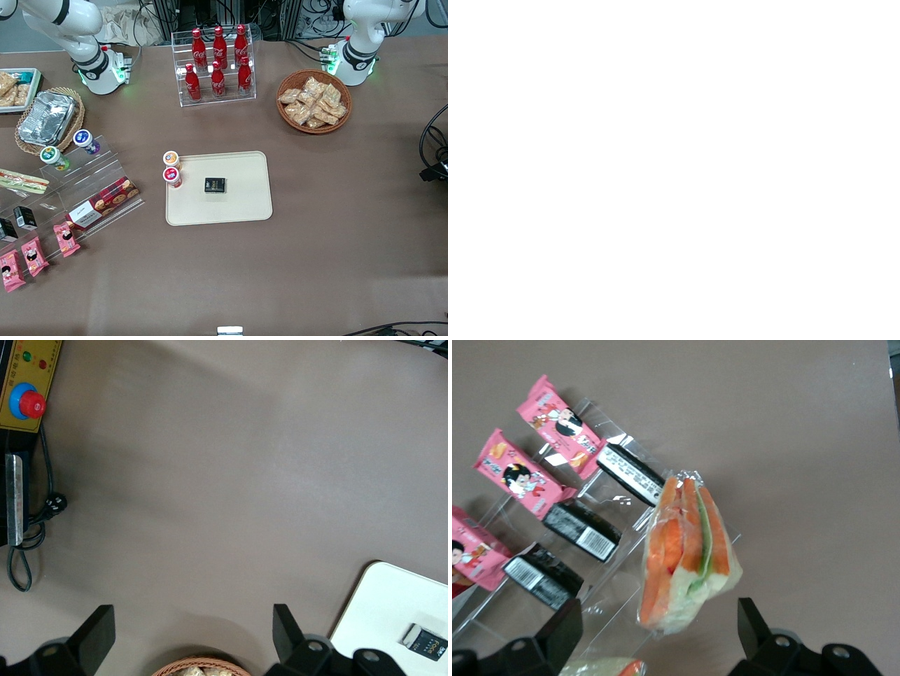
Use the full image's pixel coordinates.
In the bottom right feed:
Which way should the end effector shift to line up with the sandwich at [687, 550], left or right?
right
wrist cam says up or down from the gripper axis for the sandwich at [687, 550]?
up
Given the gripper's current pointing direction, how far ahead of the fingertips is the sandwich at [687, 550] (centimetres)?
approx. 1.5cm
